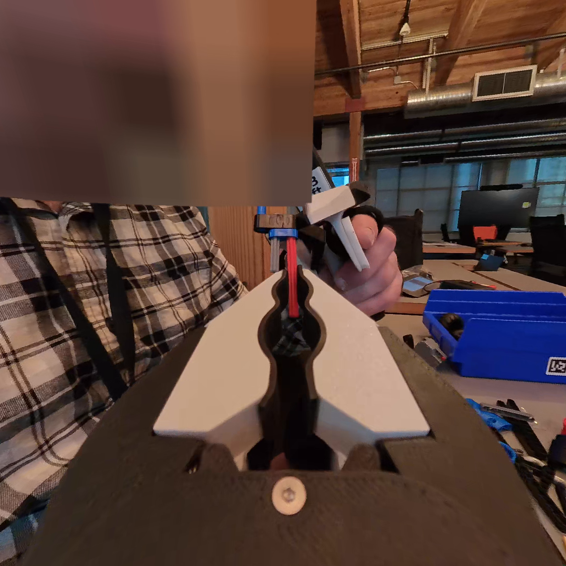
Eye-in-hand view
depth from camera for the red axle seen at column 291, row 282
Answer in a sentence. The range from the camera to the red axle seen at column 291, row 282 is 13 cm.
Need the closer of point column 208, row 387 and point column 560, row 280 to the camera. Answer in a sentence. Of point column 208, row 387 and point column 560, row 280, the lower depth value goes to point column 208, row 387.
Between point column 104, row 283 and point column 442, row 249, how much farther out is the latter? Answer in a sentence. Point column 442, row 249 is more remote from the camera than point column 104, row 283 by 156 cm.
Work out how far point column 435, row 98 is from point column 560, row 280. Answer in a sentence. From point column 435, row 98 to point column 560, row 280 it is 320 cm.
Point column 394, row 77 to the red axle seen at column 291, row 282, how far? Answer in a sentence. The actual distance between point column 394, row 77 and the red axle seen at column 291, row 282 is close to 591 cm.
